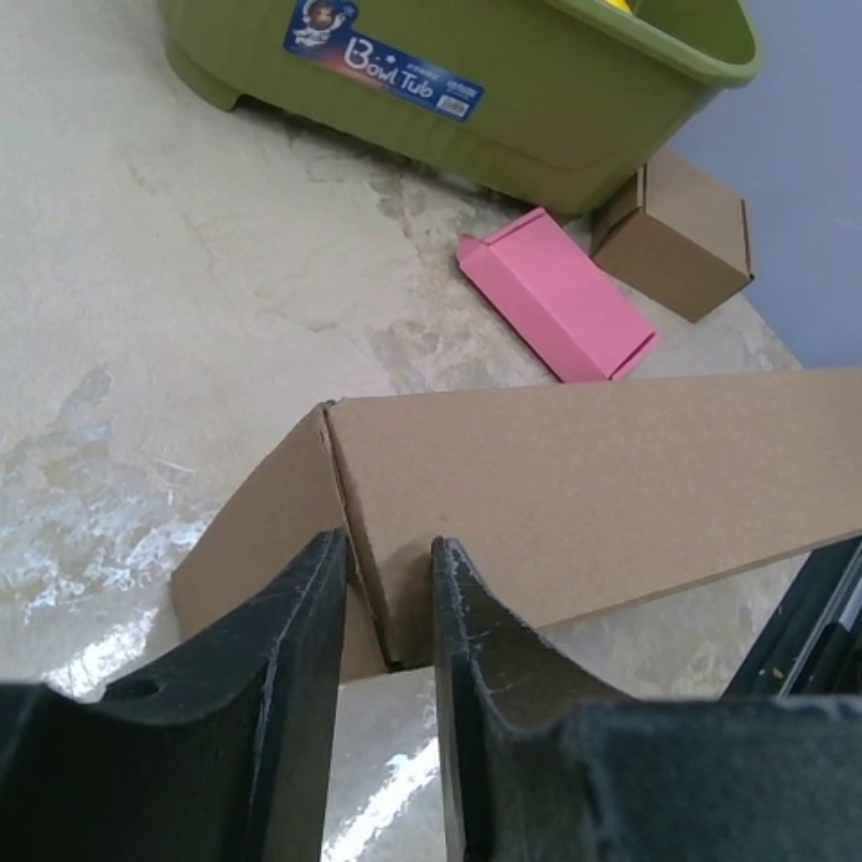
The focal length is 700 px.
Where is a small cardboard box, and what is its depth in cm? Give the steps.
Pixel: (672, 237)
Opposite edges: (617, 197), (749, 280)
Apparent size = √((749 − 617)² + (280 − 197)²) = 156 px
Actual size ≈ 12.1 cm
Distance = focal length × actual size / apparent size = 700 × 12.1 / 156 = 54.3 cm
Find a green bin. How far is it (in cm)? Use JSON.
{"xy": [541, 99], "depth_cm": 42.7}
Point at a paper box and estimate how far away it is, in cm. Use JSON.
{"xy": [591, 498], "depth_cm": 17.7}
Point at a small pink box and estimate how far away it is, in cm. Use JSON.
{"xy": [528, 268], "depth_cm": 46.8}
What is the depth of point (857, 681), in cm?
44.7
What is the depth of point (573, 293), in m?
0.48
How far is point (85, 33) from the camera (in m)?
0.42
